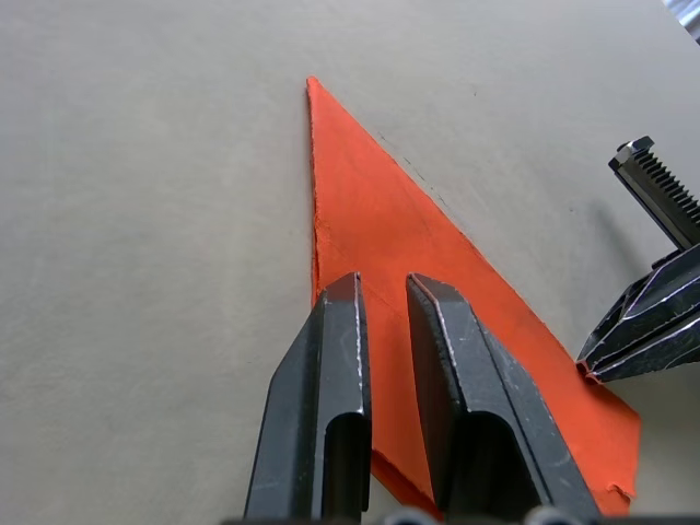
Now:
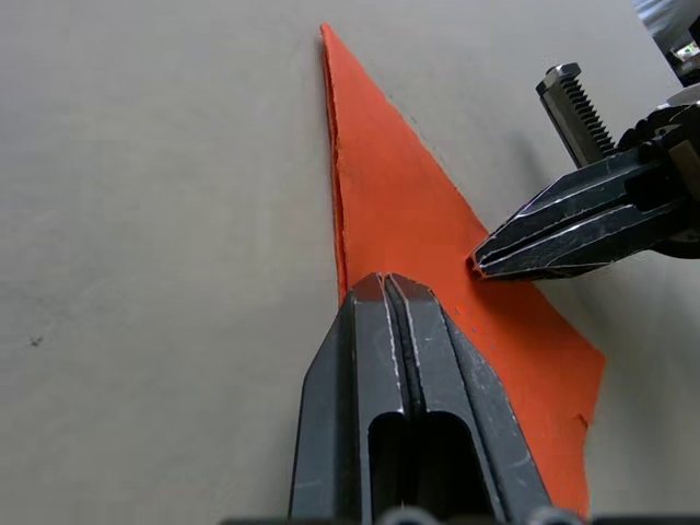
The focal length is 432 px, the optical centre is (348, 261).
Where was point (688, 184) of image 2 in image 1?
out of view
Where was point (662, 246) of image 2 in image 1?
out of view
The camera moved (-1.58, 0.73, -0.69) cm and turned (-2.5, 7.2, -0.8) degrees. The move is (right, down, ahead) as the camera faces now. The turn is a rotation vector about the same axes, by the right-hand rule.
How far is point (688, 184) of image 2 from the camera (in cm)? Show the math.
Same point in image 1: out of view, so can't triangulate
Estimated depth ≈ 13.3 cm
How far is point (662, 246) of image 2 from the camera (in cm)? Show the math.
Same point in image 1: out of view, so can't triangulate
Estimated depth ≈ 15.2 cm
